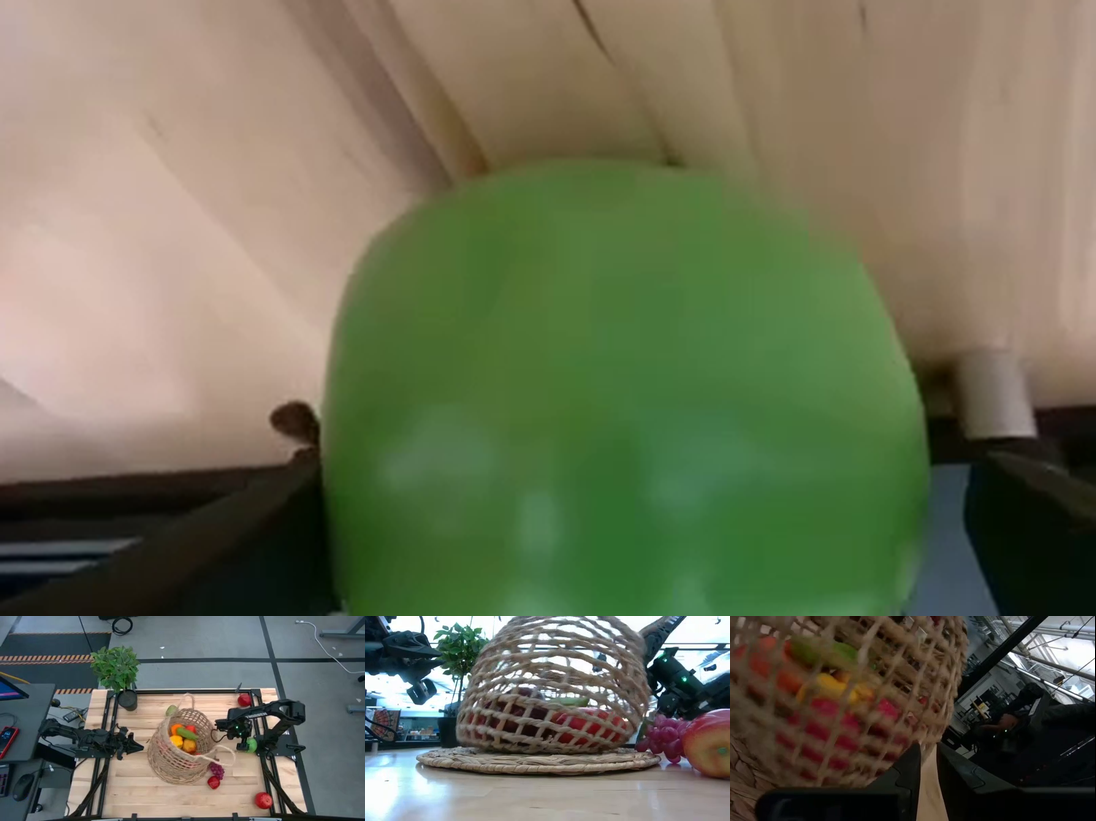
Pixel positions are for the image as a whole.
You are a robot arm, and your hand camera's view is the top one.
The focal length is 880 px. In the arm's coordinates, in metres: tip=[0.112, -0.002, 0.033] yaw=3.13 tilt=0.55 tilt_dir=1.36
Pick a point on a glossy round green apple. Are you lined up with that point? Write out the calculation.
Glossy round green apple: at (623, 470)
Where the gripper would land: (670, 481)
Error right in the image ≈ -0.006 m
Error up in the image ≈ 0.019 m
Image right, in the arm's axes = (cos(yaw), sin(yaw)) = (cos(3.13), sin(3.13)) = (-1.000, 0.012)
Image up, in the arm's axes = (-sin(yaw), cos(yaw)) = (-0.012, -1.000)
Move = error right · image right + error up · image up = -0.006 · (-1.000, 0.012) + 0.019 · (-0.012, -1.000) = (0.006, -0.019) m
New position = tip + move = (0.112, -0.002) + (0.006, -0.019) = (0.118, -0.021) m
Distance to move = √(0.006² + (-0.019)²) = 0.01992 m
Lined up (within 0.02 m)? 0.01992 < 0.02, so yes
